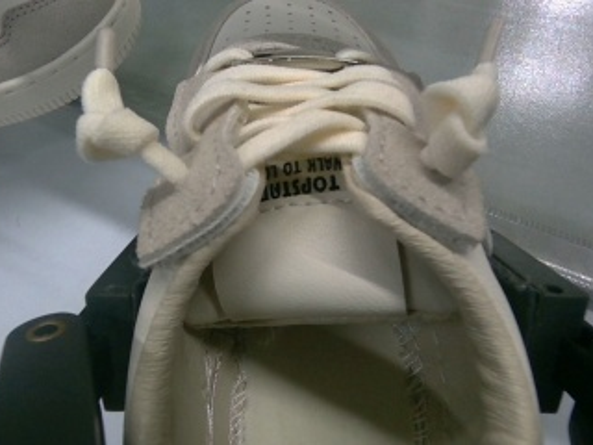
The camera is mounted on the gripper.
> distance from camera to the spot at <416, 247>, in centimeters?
~6.3cm
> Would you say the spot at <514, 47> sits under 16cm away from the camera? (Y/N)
N
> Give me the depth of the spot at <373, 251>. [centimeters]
~6.7cm
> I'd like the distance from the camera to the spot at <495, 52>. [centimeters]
~23.4cm
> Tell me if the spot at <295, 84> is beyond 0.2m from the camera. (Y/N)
N
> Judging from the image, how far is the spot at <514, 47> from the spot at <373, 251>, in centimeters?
~23.3cm
